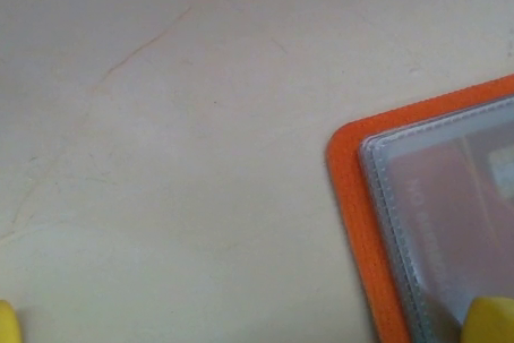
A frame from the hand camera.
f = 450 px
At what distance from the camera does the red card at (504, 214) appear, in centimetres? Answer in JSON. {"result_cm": 10.2}
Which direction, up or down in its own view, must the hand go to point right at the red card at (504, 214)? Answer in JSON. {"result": "up"}
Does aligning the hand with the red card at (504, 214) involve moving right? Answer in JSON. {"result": true}
